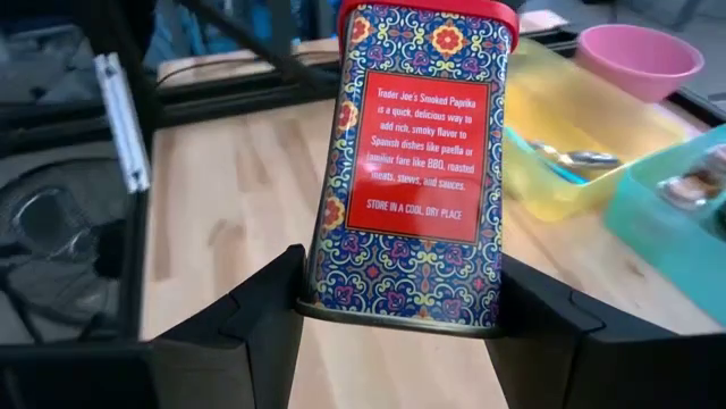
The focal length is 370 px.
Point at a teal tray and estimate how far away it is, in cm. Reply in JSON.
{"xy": [669, 234], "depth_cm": 32.7}
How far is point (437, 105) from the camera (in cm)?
8.5
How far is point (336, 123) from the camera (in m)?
0.09
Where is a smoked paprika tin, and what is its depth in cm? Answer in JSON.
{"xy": [404, 260], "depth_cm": 7.9}
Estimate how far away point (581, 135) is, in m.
0.49
